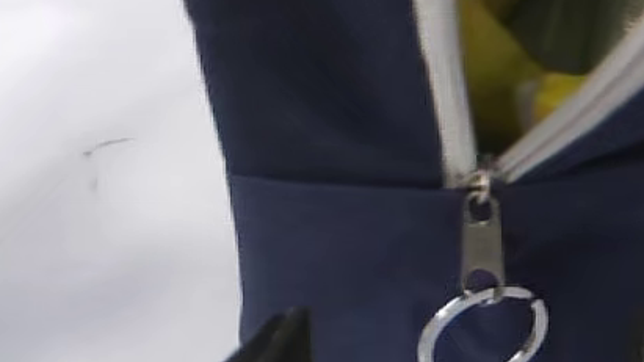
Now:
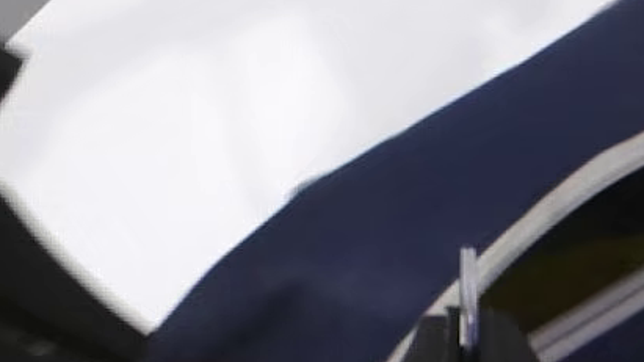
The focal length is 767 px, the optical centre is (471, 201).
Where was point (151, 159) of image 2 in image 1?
out of view
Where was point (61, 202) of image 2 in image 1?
out of view
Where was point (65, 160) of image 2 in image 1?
out of view
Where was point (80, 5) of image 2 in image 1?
out of view
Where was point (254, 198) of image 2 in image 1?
[46, 5]
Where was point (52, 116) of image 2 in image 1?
out of view
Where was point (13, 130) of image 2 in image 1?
out of view
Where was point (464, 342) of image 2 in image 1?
on the gripper
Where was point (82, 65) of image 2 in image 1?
out of view
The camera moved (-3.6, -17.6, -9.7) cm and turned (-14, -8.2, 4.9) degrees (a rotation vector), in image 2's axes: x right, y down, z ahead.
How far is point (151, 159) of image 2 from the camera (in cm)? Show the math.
Same point in image 1: out of view, so can't triangulate
Depth by eye ≈ 52.4 cm
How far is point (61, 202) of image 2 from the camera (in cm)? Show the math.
Same point in image 1: out of view, so can't triangulate
Depth by eye ≈ 52.6 cm
